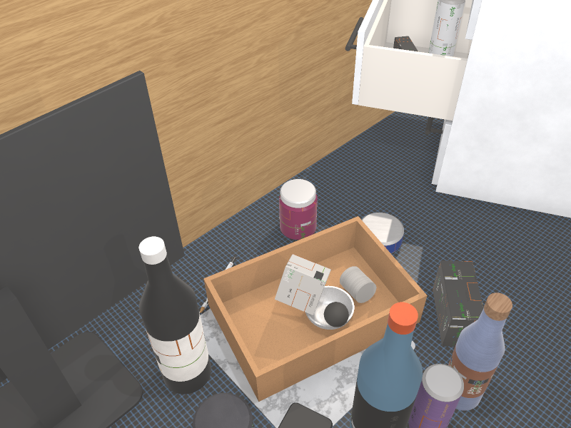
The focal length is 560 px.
Give the range difference of the ball @ 336,314 relative to the bottle @ 480,349. -> 0.145 m.
How far is the can @ 385,230 from where the picture was taken? -> 1.037 m.
Relative to the camera, is pixel 202,362 farther off than pixel 512,170? Write 1 for yes and 0 for no. -> 0
